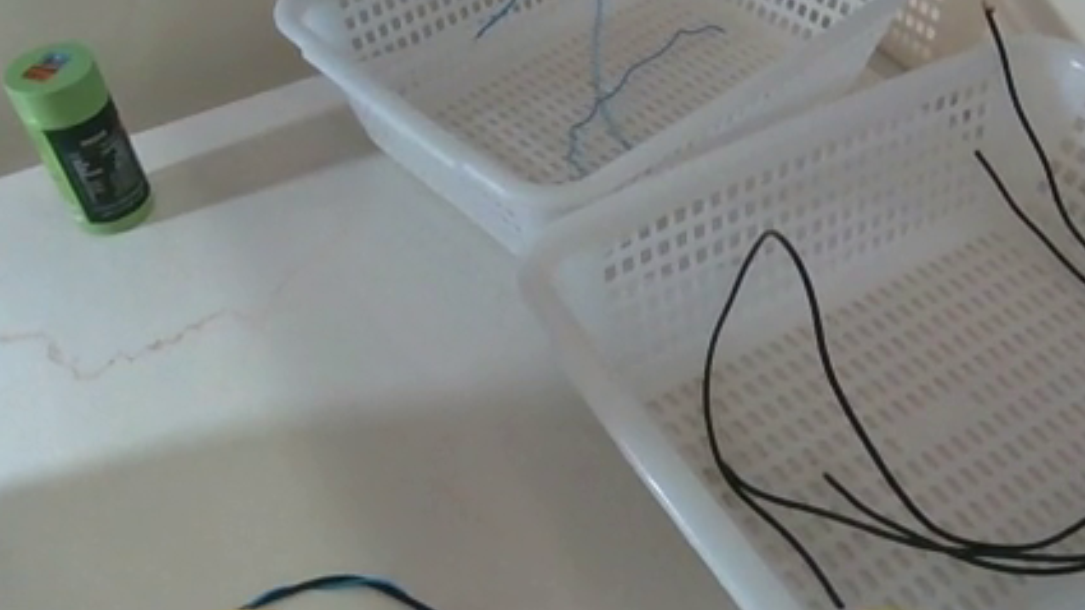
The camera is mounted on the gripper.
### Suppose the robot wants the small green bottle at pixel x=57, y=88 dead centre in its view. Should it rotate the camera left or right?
left

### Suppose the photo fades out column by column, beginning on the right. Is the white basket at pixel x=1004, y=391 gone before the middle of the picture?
yes

